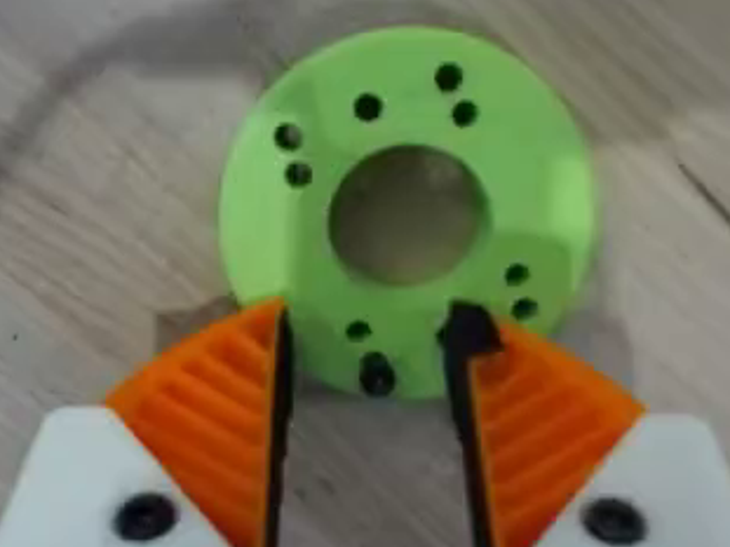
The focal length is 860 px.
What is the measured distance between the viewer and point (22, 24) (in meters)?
0.202

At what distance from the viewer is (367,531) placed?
235 millimetres

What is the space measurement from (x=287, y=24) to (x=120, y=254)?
2.75 inches

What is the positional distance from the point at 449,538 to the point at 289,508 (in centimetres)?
4.5

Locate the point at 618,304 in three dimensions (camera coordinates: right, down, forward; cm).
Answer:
(6.6, 0.8, 22.5)

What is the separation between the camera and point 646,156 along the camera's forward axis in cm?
21.6

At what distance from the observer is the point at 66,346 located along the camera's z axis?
21.9cm

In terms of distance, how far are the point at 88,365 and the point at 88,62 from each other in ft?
0.249

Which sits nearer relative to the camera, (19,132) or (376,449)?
(19,132)

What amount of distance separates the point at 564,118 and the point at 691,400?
0.087 metres

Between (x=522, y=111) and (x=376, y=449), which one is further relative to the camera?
(x=376, y=449)

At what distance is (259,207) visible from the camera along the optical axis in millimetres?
202

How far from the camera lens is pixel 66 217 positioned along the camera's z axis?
0.697ft

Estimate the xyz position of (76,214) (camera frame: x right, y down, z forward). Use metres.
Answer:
(-0.071, -0.014, 0.212)

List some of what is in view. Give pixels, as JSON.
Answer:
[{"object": "green ring-shaped disc", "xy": [409, 212]}]

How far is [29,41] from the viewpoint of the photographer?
0.203 metres

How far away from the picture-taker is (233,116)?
0.686 feet
